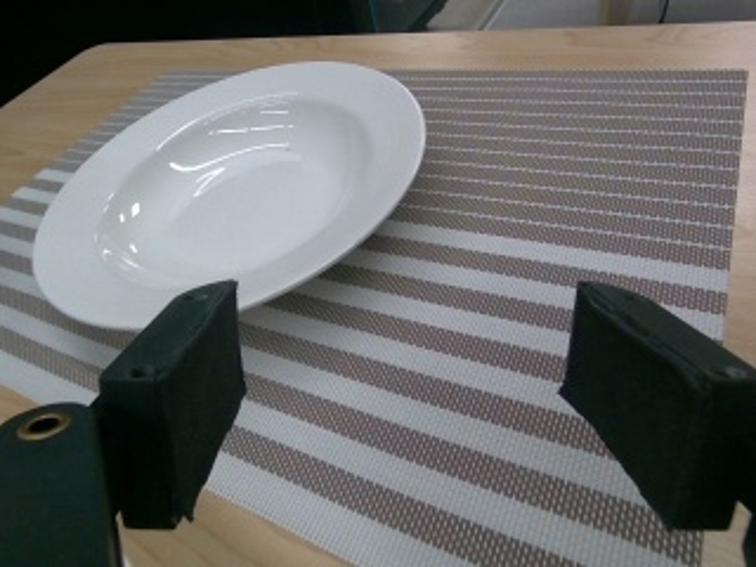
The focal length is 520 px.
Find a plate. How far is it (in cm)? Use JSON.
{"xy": [239, 187], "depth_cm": 30.7}
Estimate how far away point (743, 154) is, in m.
0.236
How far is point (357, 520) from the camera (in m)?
0.170
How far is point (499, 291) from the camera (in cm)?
21.9
